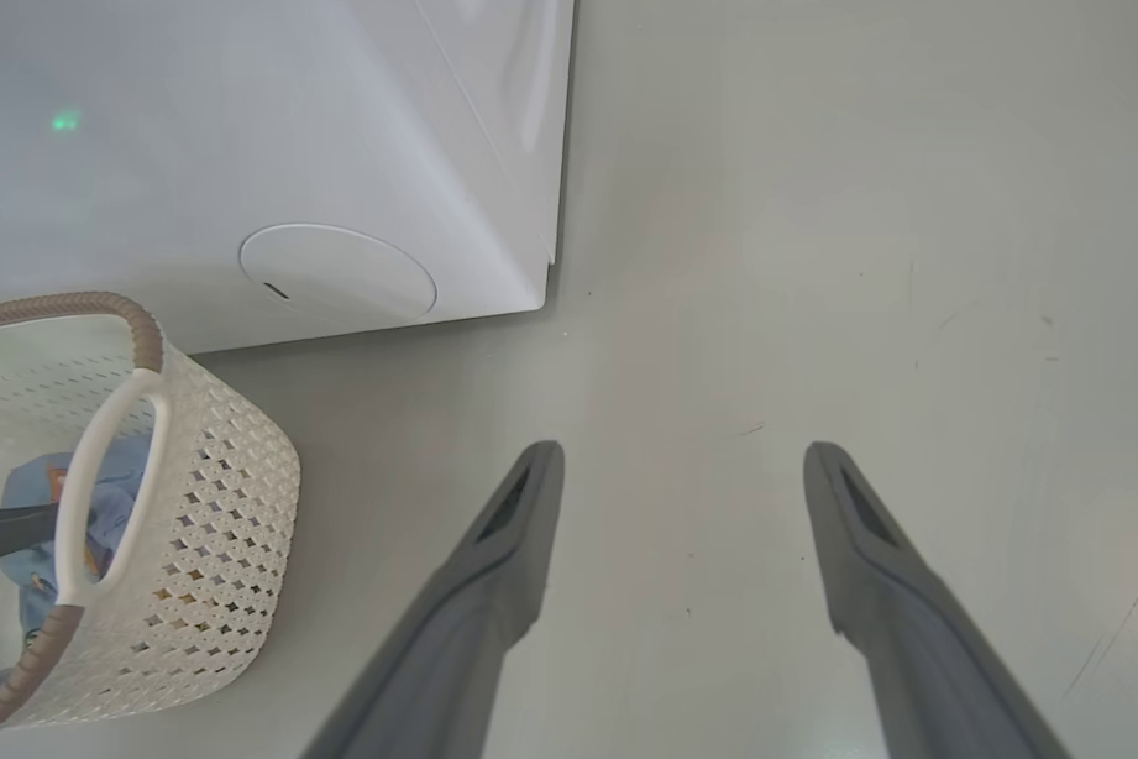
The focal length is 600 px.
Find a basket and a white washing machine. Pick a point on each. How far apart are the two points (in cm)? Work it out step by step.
Basket: at (24, 378), depth ≈ 37.2 cm
White washing machine: at (221, 113), depth ≈ 25.1 cm
Difference in the image plane ≈ 25.3 cm
Depth difference = 37.2 − 25.1 = 12.1 cm
Straight-line distance = √(difference in the image plane² + depth difference²) = √(25.3² + 12.1²) = 28.0 cm
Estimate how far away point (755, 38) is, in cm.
48.8
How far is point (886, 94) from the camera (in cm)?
43.9
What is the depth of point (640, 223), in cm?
43.4
